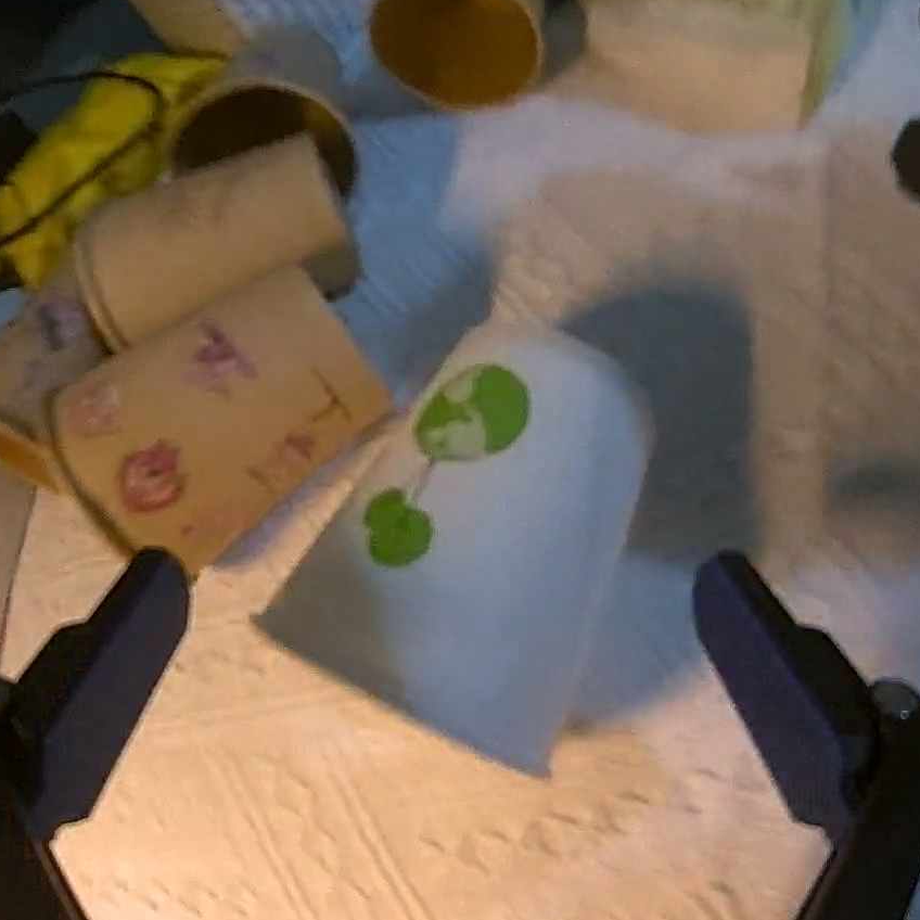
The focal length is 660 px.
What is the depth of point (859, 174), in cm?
18.2
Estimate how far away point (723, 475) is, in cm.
15.9
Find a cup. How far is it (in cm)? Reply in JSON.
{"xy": [196, 429], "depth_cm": 15.5}
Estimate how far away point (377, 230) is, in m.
0.24
